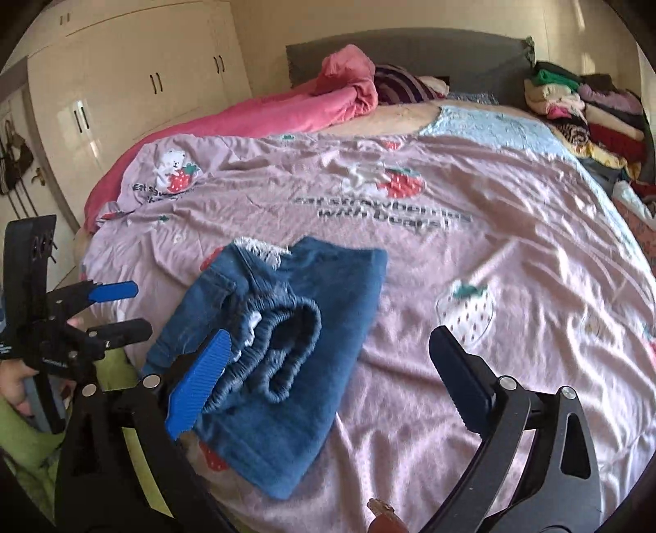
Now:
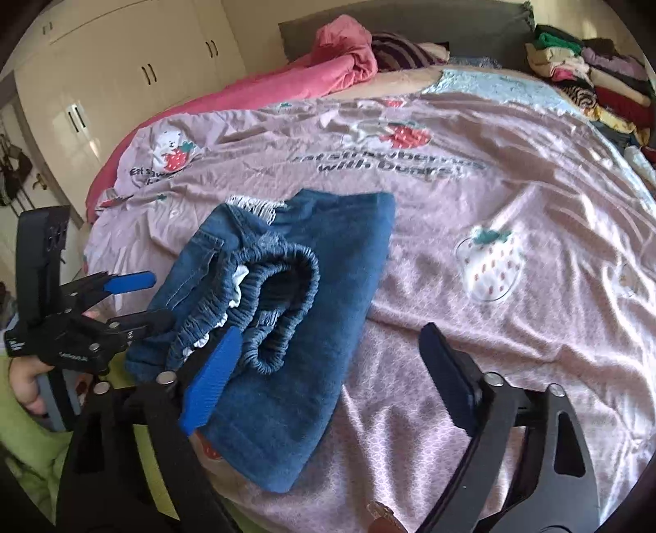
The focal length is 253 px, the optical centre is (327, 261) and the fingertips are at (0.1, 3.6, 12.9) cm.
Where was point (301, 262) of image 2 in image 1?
[306, 312]
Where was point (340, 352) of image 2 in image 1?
[335, 386]
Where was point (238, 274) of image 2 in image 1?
[252, 319]
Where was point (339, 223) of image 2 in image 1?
[338, 275]
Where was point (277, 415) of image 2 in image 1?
[281, 435]
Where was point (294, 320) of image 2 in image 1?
[299, 360]
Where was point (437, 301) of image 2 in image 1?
[416, 348]
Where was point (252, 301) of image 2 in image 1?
[264, 341]
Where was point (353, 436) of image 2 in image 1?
[344, 453]
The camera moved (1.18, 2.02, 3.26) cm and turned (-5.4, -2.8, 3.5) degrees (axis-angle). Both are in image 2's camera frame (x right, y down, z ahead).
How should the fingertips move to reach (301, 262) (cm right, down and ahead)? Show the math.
Match in image 1: (306, 312)
Lens distortion: small
With the camera's turn undone = (306, 312) rotated by (5.4, 2.8, -3.5) degrees = (321, 288)
Disparity in y = 288 - 262 = 26 px
Pixels from centre = 288 - 261 = 27 px
Depth = (focal length * move down - pixels from centre * move ahead) / disparity = (253 * 2.02 - 27 * 3.26) / 26 = (511.06 - 88.02) / 26 = 423.04 / 26 = 16.3 cm
Right of the camera = (x - centre x) * depth / focal length = (301 - 327) * 16.3 / 253 = -1.7 cm
Down from the camera = (y - centre y) * depth / focal length = (262 - 261) * 16.3 / 253 = 0.1 cm
Offset = (right, down, depth) - fingertips = (-1.7, 0.1, 16.3) - (0.1, 3.6, 12.9) = (-1.8, -3.5, 3.4) cm
If I closed now, would that point be between the fingertips? no
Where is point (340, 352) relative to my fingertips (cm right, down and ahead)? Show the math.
Match in image 1: (335, 386)
Lens distortion: too large to triangulate
Depth ~ 14.5 cm
Right of the camera ~ 0.8 cm
Down from the camera ~ 5.4 cm
Offset = (right, down, depth) - fingertips = (0.8, 5.4, 14.5) - (0.1, 3.6, 12.9) = (0.7, 1.8, 1.6) cm
If I closed now, would that point be between the fingertips? no
